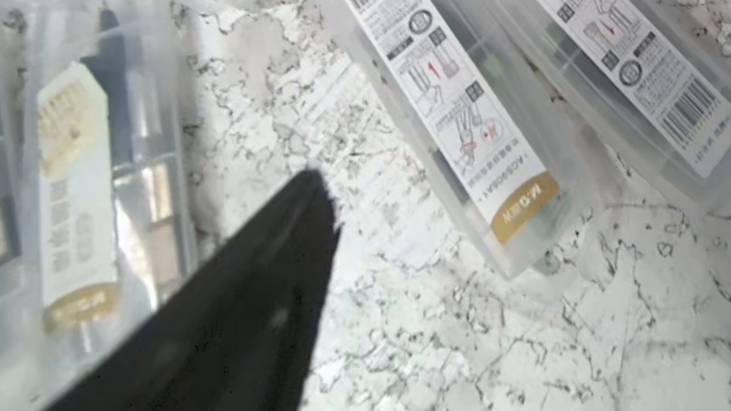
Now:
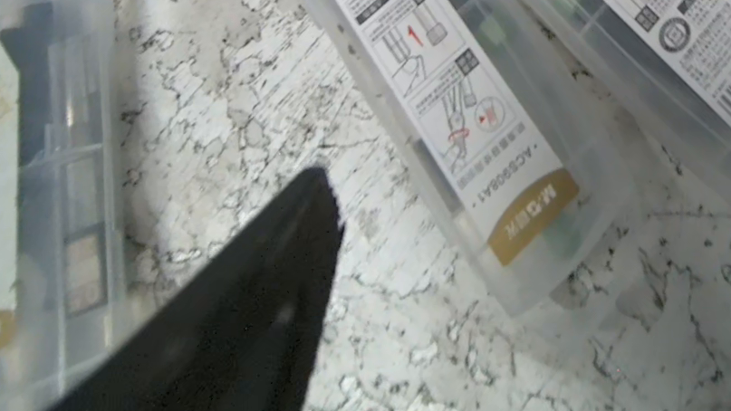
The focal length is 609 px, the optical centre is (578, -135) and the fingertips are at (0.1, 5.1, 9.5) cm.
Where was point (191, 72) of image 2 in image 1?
[241, 94]
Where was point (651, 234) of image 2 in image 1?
[607, 220]
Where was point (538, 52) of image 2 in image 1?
[526, 83]
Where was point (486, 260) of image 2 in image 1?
[488, 240]
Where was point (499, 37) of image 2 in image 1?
[498, 71]
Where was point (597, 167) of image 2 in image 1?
[569, 171]
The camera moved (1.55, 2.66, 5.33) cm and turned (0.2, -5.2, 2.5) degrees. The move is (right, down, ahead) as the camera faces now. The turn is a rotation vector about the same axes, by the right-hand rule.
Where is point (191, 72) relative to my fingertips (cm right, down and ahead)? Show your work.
Same point in image 1: (241, 94)
Lens distortion: small
Corrected for the turn = (241, 94) rotated by (-0.2, 5.2, -2.5) degrees = (319, 99)
Shift in x = 319 − 191 = 128 px
Pixels from centre = 319 − 578 = -259 px
Depth = (focal length × move right − pixels from centre × move ahead) / shift = (609 × 1.55 − (-259) × 5.33) / 128 = (943.95 − (-1380.47)) / 128 = 2324.42 / 128 = 18.2 cm
Right of the camera ≈ -11.6 cm
Down from the camera ≈ 5.8 cm
From the fingertips = (right, down, depth) − fingertips = (-11.6, 5.8, 18.2) − (0.1, 5.1, 9.5) = (-11.7, 0.7, 8.7) cm
Between the fingers? no
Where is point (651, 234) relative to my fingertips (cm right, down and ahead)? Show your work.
Same point in image 1: (607, 220)
Lens distortion: small, but non-square pixels can throw off triangulation
Estimated depth ≈ 16.1 cm
Right of the camera ≈ 1.9 cm
Down from the camera ≈ 9.1 cm
From the fingertips = (right, down, depth) − fingertips = (1.9, 9.1, 16.1) − (0.1, 5.1, 9.5) = (1.8, 4.0, 6.6) cm
Between the fingers? no
